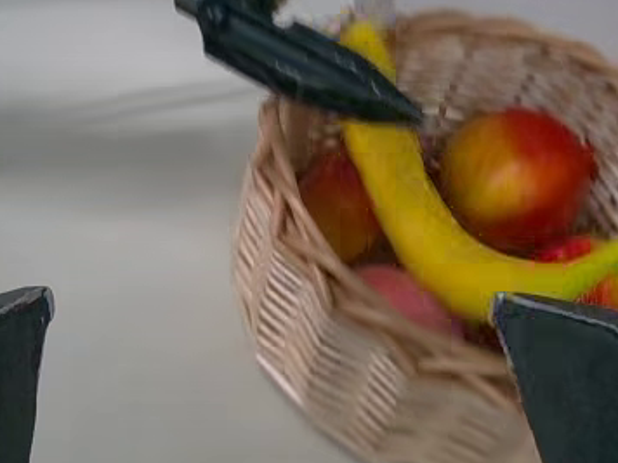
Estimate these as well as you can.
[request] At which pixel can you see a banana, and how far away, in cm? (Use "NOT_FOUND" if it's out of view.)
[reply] (x=424, y=224), 28.5cm
